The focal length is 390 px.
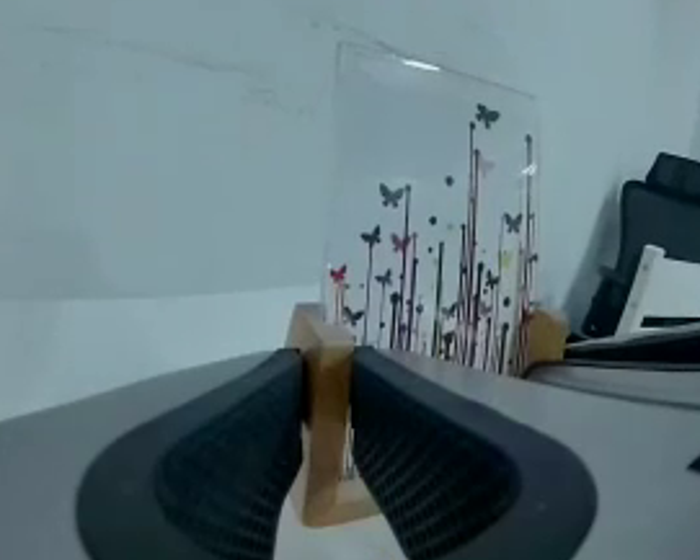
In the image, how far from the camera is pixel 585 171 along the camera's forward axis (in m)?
1.289

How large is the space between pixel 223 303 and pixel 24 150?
0.288 metres

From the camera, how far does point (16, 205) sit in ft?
1.169

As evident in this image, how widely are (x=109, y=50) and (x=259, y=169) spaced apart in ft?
0.835

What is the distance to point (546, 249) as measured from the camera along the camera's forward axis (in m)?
1.323

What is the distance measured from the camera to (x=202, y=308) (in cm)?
33.0

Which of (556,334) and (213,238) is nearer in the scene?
(556,334)

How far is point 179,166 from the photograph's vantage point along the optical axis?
453 millimetres

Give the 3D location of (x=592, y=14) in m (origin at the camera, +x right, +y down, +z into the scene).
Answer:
(0.805, -0.783, 0.937)

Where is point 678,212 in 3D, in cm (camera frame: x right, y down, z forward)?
(143.3, -19.5, 144.0)

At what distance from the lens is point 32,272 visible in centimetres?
40.2

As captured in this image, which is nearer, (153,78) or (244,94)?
(153,78)

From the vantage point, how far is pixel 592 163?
4.323 feet

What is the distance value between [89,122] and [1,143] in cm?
10.3

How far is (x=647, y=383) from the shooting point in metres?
0.103

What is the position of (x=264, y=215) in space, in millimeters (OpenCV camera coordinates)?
(-126, -93, 566)

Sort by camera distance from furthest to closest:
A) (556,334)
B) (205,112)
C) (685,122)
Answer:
1. (685,122)
2. (205,112)
3. (556,334)

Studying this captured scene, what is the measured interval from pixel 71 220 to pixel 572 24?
128.3cm

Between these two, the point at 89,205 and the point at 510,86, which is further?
the point at 510,86

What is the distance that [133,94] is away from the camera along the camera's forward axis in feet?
1.228

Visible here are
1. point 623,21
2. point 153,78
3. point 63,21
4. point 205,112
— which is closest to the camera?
point 63,21

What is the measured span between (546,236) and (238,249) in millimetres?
1096
